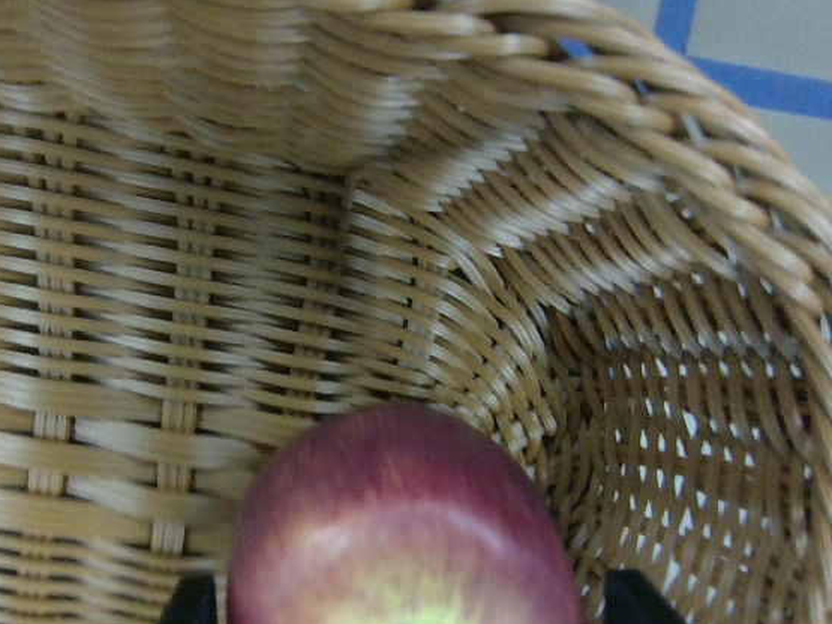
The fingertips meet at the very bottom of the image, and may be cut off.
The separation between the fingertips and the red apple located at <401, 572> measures 2.8 centimeters.
